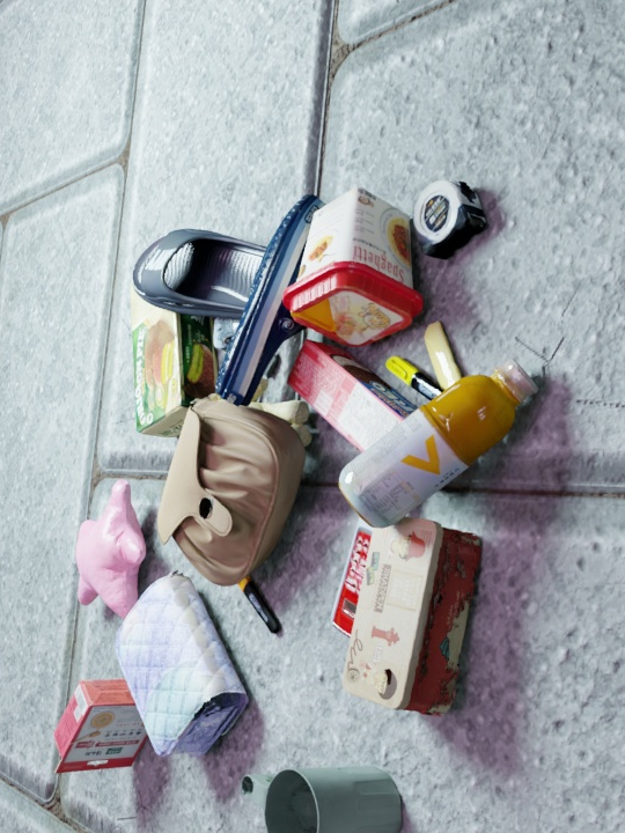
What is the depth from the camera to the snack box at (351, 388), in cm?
106.8
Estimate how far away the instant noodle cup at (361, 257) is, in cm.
107.5
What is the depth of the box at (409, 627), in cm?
96.2
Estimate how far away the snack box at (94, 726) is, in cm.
135.3
